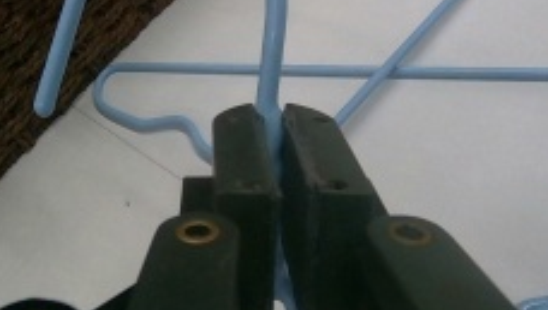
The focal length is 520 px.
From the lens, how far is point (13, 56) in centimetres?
23.6

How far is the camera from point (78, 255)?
0.730 ft

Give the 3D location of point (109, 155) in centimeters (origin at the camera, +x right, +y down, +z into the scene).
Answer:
(-8.0, 0.0, 24.8)

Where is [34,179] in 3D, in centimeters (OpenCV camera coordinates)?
(-11.9, 1.2, 25.1)

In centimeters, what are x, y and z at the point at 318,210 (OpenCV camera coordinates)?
(0.6, 0.8, 7.7)

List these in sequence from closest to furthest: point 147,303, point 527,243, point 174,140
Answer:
point 147,303 < point 527,243 < point 174,140

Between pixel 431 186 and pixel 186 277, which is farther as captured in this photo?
pixel 431 186

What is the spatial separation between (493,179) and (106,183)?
163mm

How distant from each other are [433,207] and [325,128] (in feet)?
0.366

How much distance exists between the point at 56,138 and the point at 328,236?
0.221 m

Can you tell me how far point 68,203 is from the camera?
0.239m

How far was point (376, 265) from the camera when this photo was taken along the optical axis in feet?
0.227

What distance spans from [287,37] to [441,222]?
11.8 centimetres

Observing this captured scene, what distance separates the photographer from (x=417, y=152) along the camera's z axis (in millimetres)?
211

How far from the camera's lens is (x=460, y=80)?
0.734 ft

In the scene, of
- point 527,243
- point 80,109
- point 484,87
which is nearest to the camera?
point 527,243

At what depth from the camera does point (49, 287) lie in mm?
218

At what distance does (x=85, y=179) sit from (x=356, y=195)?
0.195 metres

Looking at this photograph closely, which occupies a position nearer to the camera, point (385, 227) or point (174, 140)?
point (385, 227)

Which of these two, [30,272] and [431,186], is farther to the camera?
[30,272]

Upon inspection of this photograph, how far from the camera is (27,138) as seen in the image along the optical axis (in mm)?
257

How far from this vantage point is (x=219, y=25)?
27.7cm

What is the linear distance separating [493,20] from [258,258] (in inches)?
7.89
